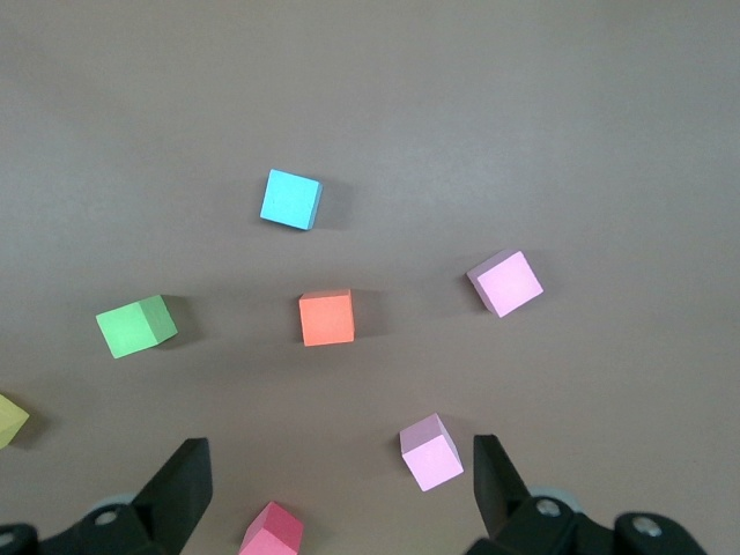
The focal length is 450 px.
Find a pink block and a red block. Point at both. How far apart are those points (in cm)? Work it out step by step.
Pink block: at (431, 451), depth ≈ 56.9 cm
Red block: at (272, 532), depth ≈ 59.2 cm
Difference in the image plane ≈ 24.0 cm
Depth difference = 59.2 - 56.9 = 2.3 cm
Distance = √(difference in the image plane² + depth difference²) = √(24.0² + 2.3²) = 24.1 cm
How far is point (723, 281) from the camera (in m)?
0.601
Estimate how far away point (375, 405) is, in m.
0.626
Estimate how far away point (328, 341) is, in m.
0.555
